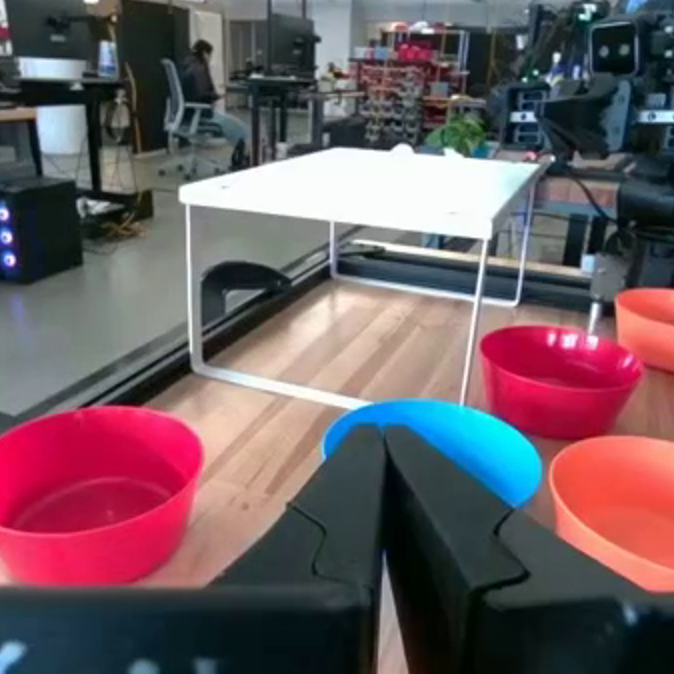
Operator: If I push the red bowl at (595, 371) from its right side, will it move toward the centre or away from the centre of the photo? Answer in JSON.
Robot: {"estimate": "toward the centre"}
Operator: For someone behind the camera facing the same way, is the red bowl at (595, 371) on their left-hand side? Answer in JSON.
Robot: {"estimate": "no"}
